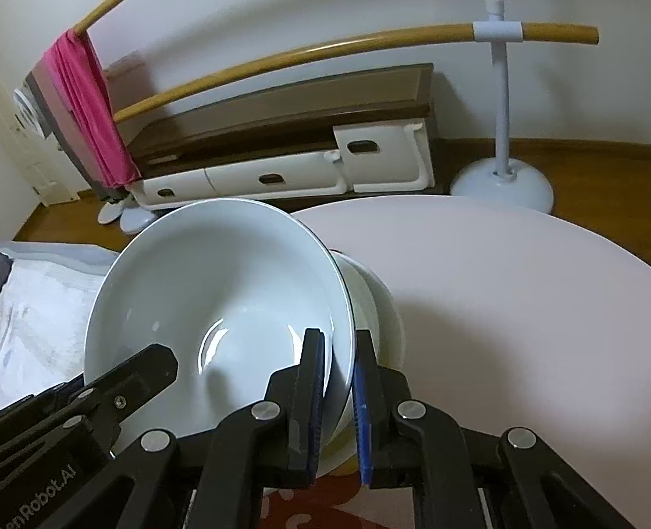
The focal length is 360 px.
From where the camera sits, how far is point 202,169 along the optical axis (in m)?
1.35

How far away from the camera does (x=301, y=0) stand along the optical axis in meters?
0.98

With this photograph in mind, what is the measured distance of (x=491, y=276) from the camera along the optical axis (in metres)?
0.22

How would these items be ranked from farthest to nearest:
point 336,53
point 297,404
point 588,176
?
1. point 588,176
2. point 336,53
3. point 297,404

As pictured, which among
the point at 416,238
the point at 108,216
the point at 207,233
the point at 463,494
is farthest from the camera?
the point at 108,216

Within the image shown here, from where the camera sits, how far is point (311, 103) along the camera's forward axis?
110.9cm

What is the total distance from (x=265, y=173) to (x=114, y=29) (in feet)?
3.46

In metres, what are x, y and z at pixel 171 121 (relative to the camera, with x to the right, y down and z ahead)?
(-0.734, -0.671, 1.494)

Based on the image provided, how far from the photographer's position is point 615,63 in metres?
0.79

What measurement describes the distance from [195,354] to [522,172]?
3.983 feet

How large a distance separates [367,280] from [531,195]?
3.590 feet

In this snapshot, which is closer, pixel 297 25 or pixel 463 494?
pixel 463 494

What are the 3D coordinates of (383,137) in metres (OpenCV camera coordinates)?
(0.174, -0.382, 1.021)

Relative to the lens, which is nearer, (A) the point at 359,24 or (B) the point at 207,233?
(B) the point at 207,233

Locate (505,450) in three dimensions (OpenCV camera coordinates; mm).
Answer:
(39, 41, 64)

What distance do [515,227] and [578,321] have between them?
8.6cm

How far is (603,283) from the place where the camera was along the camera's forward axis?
0.591 feet

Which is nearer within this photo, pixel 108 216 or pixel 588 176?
pixel 588 176

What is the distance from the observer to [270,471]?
6.8 cm

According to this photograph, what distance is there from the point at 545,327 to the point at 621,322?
0.05m

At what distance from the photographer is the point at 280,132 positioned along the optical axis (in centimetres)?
113.2

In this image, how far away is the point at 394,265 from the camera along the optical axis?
0.821ft

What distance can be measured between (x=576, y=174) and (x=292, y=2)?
3.950 feet
